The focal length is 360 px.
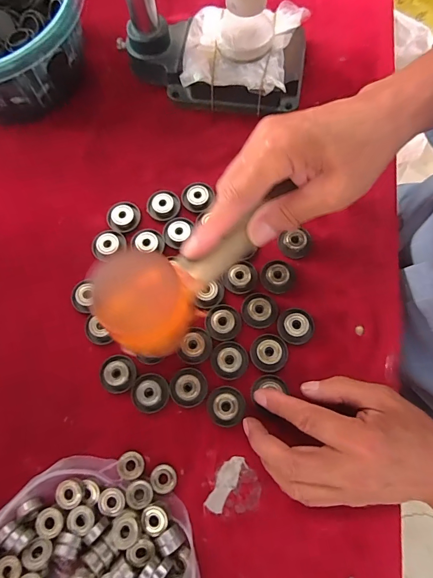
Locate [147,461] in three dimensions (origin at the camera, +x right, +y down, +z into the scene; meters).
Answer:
(-0.058, 0.145, 0.307)

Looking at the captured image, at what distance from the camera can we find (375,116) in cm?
22.4

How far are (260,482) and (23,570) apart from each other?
195 mm

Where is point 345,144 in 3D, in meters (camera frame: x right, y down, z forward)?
(0.078, -0.087, 0.220)

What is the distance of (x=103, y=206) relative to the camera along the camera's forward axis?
378 mm

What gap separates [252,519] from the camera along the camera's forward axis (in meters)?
0.293

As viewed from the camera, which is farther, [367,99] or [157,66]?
[157,66]

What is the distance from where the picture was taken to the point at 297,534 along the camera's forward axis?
28.8cm

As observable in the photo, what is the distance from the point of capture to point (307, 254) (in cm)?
35.7

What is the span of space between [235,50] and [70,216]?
0.242 m

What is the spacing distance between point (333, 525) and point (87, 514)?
0.642 feet

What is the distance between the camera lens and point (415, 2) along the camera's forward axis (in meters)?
0.959

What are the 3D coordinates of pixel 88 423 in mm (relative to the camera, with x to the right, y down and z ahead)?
(-113, 119, 322)

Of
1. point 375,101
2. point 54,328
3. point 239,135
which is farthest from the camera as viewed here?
point 239,135

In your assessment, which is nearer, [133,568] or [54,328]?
[133,568]

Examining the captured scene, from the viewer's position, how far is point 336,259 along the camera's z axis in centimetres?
35.3

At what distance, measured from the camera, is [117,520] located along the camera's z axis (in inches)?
11.27

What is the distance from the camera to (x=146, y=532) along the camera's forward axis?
0.933 ft

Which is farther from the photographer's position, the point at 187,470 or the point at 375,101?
the point at 187,470

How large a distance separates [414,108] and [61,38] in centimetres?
31.9

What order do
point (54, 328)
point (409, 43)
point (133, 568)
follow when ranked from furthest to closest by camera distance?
point (409, 43) → point (54, 328) → point (133, 568)

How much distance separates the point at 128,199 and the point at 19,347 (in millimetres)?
179

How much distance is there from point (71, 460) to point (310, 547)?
201 mm
